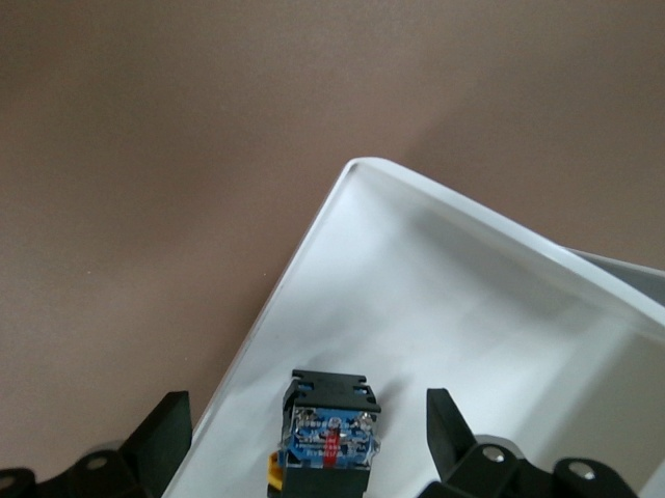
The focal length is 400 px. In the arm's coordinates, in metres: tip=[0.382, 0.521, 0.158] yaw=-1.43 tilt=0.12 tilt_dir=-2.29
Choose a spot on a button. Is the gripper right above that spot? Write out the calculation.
Button: pixel (329, 437)
Where the gripper would land: (308, 396)
Gap right in the picture ≈ 0.007 m
Gap up in the picture ≈ -0.005 m
Picture right, in the arm's axes = (cos(yaw), sin(yaw)) = (cos(-1.43), sin(-1.43)) = (0.140, -0.990)
Picture up, in the arm's axes = (-sin(yaw), cos(yaw)) = (0.990, 0.140)
Move = gap right * picture right + gap up * picture up = 0.007 * (0.140, -0.990) + (-0.005) * (0.990, 0.140) = (-0.004, -0.008) m
New position = tip + move = (0.382, 0.521) + (-0.004, -0.008) = (0.378, 0.513) m
Distance to move = sqrt((-0.004)^2 + (-0.008)^2) = 0.009 m
Lined up (within 0.02 m)? 0.009 < 0.02, so yes
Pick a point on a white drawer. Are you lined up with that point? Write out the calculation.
White drawer: pixel (489, 312)
Where the gripper would land: (308, 396)
Gap right in the picture ≈ 0.079 m
Gap up in the picture ≈ 0.029 m
Picture right, in the arm's axes = (cos(yaw), sin(yaw)) = (cos(-1.43), sin(-1.43)) = (0.140, -0.990)
Picture up, in the arm's axes = (-sin(yaw), cos(yaw)) = (0.990, 0.140)
Move = gap right * picture right + gap up * picture up = 0.079 * (0.140, -0.990) + 0.029 * (0.990, 0.140) = (0.040, -0.074) m
New position = tip + move = (0.382, 0.521) + (0.040, -0.074) = (0.422, 0.447) m
Distance to move = sqrt(0.040^2 + (-0.074)^2) = 0.084 m
Lined up (within 0.02 m)? 0.084 >= 0.02, so no
